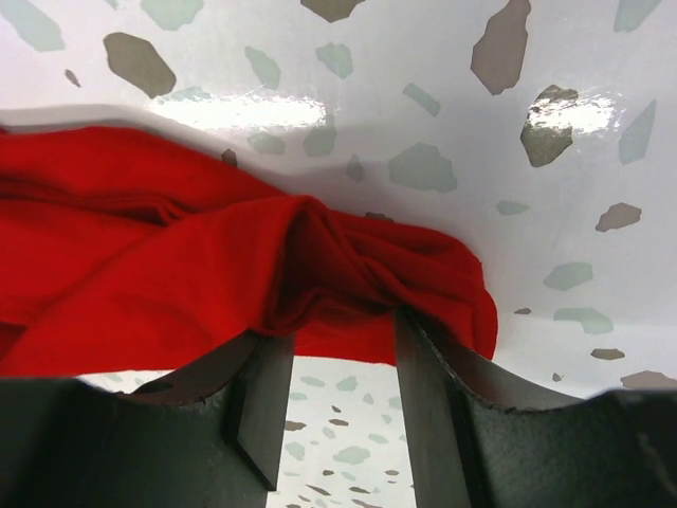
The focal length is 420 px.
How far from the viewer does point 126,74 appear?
0.120 meters

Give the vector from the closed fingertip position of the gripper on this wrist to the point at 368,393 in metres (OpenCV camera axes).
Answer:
(0.012, 0.044, 0.044)

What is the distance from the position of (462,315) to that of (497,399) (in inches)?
2.62

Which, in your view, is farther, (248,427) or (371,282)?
(371,282)

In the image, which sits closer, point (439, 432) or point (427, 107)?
point (439, 432)

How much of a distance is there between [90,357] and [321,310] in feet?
0.375

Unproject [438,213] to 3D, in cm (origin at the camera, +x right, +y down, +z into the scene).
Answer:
(2.8, -1.4, 12.6)

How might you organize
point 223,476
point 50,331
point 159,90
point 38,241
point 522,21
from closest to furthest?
point 223,476 < point 522,21 < point 159,90 < point 38,241 < point 50,331

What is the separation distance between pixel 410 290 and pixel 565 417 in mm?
90

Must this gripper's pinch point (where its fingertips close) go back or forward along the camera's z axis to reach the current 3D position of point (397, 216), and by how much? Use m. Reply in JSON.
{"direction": "back", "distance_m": 0.020}

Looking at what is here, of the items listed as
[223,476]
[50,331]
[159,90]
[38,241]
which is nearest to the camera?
[223,476]

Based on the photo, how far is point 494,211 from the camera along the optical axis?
0.121 m

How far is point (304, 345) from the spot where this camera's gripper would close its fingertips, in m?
0.025

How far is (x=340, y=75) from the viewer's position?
107 mm

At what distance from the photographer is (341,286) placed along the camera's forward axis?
13.1 cm

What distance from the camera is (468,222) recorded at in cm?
12.5

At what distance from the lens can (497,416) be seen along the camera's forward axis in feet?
0.156

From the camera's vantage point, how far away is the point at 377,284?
12.9cm

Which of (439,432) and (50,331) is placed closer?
(439,432)

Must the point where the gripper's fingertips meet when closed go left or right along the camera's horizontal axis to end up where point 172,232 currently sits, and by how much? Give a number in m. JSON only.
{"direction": "left", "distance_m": 0.054}

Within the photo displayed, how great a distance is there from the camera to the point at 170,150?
0.128 metres

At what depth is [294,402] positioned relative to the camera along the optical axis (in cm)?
21.4

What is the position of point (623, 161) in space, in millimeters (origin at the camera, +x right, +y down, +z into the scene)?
(70, -25, 104)

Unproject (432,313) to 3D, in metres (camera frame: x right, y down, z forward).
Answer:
(0.026, 0.016, 0.126)

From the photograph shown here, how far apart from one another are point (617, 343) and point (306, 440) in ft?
0.554

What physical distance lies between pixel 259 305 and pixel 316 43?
2.79 inches
